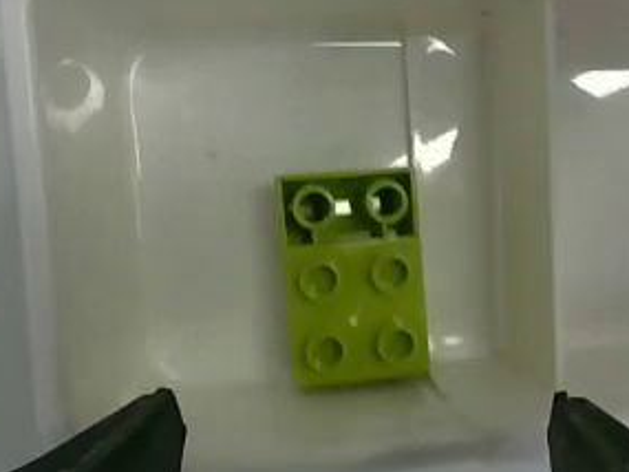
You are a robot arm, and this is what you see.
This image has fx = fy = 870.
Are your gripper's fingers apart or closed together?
Apart
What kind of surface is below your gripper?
It's the shiny, whitish bottom of a shallow-looking container.
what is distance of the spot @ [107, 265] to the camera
19 cm
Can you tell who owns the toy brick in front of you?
No, I can't tell who owns it just from what I see.
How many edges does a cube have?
A cube has twelve edges.
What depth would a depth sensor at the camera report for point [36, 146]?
15 cm
